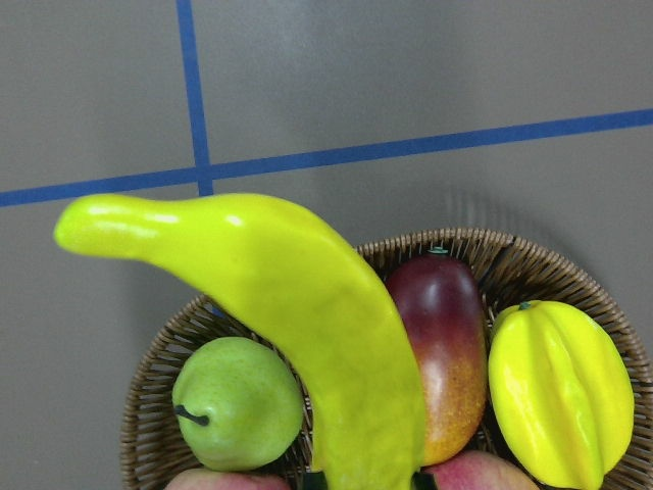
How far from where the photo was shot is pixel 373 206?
31.0 cm

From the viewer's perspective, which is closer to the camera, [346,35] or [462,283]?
[462,283]

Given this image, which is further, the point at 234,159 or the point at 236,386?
the point at 234,159

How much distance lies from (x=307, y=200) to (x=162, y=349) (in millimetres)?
129

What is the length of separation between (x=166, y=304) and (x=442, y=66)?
9.51 inches

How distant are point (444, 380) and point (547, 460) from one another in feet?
0.219

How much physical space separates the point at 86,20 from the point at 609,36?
34.3 cm

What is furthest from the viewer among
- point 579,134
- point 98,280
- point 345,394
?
point 98,280

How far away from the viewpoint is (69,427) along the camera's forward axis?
0.329 meters

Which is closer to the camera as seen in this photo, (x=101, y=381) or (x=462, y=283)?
(x=462, y=283)

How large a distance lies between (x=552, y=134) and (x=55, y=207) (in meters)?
0.335

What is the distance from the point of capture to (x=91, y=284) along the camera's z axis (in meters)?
0.324

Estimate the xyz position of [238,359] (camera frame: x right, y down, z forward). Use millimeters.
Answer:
(-48, 63, 256)

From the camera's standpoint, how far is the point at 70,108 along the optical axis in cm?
32.1

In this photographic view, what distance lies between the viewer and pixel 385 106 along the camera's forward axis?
0.307 meters

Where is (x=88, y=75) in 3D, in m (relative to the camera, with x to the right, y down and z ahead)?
(-0.162, -0.114, 0.319)

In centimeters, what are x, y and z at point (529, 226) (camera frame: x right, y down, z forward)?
(13.1, -1.1, 30.5)

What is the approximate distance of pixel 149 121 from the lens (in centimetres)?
31.8

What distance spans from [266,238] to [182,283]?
227 mm

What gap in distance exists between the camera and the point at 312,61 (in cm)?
30.9

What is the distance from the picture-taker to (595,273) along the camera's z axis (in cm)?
30.3

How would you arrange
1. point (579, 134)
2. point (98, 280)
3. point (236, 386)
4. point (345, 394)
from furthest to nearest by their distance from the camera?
point (98, 280) → point (579, 134) → point (236, 386) → point (345, 394)

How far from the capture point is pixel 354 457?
139 millimetres
